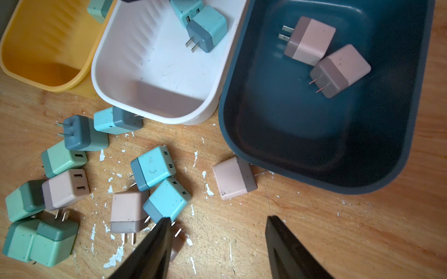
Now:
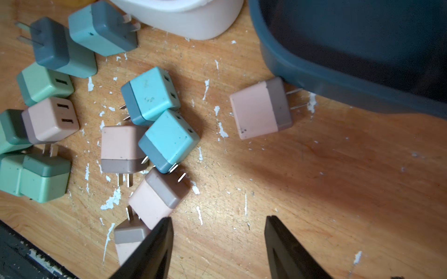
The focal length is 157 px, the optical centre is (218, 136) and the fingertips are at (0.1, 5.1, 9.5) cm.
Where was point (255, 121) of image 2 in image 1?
[231, 186]
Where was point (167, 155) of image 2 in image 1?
[166, 215]
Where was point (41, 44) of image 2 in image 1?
[71, 135]
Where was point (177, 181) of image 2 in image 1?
[174, 236]
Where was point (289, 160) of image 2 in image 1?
[260, 212]
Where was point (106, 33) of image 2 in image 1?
[121, 125]
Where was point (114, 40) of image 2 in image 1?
[127, 127]
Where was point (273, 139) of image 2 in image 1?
[247, 195]
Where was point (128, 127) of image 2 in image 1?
[135, 194]
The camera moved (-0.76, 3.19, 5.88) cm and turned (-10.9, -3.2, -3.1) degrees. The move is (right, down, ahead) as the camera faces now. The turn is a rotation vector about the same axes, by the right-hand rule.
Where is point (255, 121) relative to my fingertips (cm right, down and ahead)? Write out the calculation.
Same point in image 1: (231, 186)
Lens distortion: small, but non-square pixels can throw off triangulation
Depth by eye ≈ 13.2 cm
Right of the camera ≈ 3.1 cm
Down from the camera ≈ -1.1 cm
From the fingertips = (right, down, depth) - fingertips = (3.1, -1.1, 13.2) - (0.1, 5.1, 9.5) = (3.0, -6.2, 3.7) cm
Between the fingers? no
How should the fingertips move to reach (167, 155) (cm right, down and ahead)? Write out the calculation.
Same point in image 1: (166, 215)
Lens distortion: small, but non-square pixels can throw off triangulation
Depth by eye ≈ 14.8 cm
Right of the camera = (x - centre x) × depth / focal length = (167 - 218) × 14.8 / 157 = -4.8 cm
Down from the camera = (y - centre y) × depth / focal length = (155 - 136) × 14.8 / 157 = 1.8 cm
From the fingertips = (right, down, depth) - fingertips = (-4.8, 1.8, 14.8) - (0.1, 5.1, 9.5) = (-4.9, -3.3, 5.3) cm
Between the fingers? no
